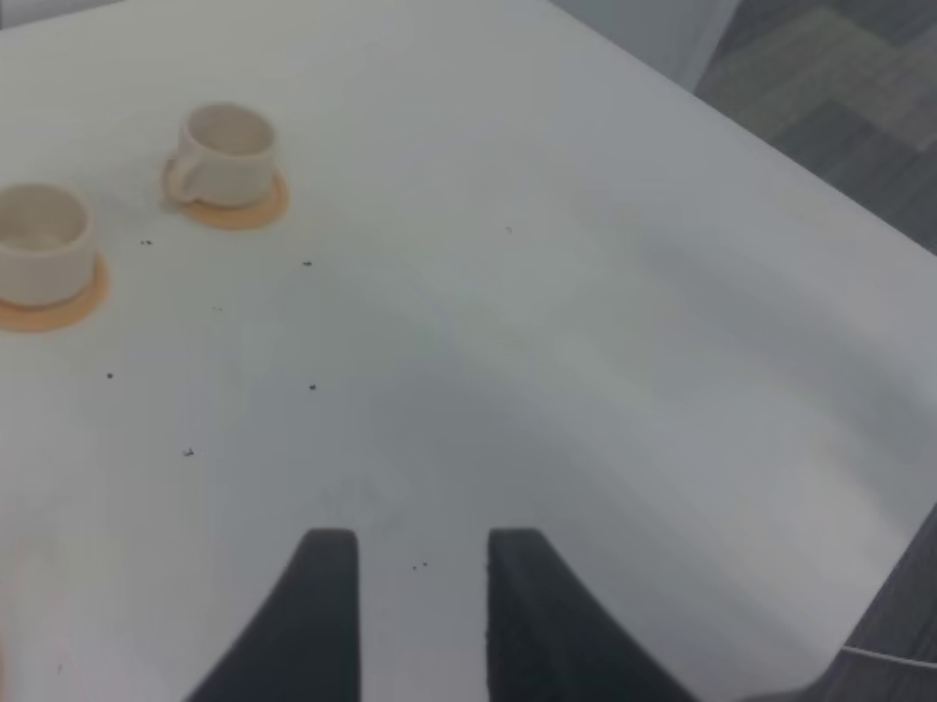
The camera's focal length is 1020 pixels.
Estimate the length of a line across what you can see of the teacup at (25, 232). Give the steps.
Physical size ≈ 6.4 cm
Endpoints: (20, 306), (30, 184)
Apparent size = √((30 − 20)² + (306 − 184)²) = 122 px
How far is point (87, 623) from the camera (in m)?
0.414
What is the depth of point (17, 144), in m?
0.581
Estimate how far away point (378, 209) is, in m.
0.615
